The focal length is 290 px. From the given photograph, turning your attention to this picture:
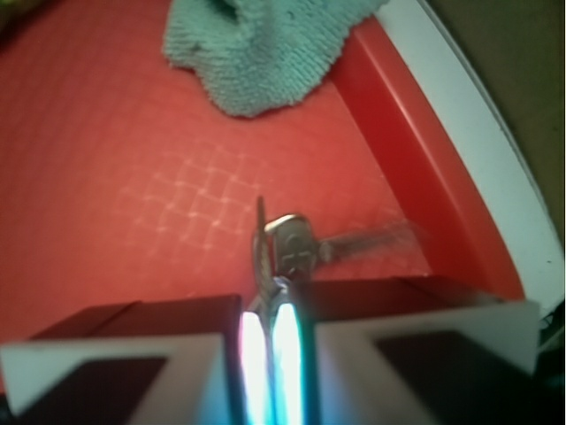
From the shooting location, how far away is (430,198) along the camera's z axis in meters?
0.089

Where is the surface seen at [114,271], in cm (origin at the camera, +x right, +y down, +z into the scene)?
(-5.0, 1.8, 9.3)

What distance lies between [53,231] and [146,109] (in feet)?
0.171

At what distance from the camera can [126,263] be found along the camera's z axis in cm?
9.3

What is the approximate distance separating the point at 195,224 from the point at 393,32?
107 mm

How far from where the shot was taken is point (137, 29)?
0.106m

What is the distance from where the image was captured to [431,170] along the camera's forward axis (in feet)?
0.279

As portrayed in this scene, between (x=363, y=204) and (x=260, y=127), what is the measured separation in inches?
1.75

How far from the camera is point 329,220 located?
0.322 ft

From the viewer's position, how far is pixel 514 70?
3.69 inches

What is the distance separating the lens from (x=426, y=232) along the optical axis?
0.094 m

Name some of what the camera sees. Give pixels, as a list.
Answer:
- ring [265,265]

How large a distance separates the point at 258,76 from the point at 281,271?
2.45 inches

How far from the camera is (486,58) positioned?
0.101 metres

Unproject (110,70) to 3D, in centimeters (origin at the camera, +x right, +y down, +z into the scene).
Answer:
(-5.8, -5.4, 10.3)

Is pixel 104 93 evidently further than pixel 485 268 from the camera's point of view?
Yes

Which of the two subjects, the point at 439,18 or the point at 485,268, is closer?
the point at 485,268
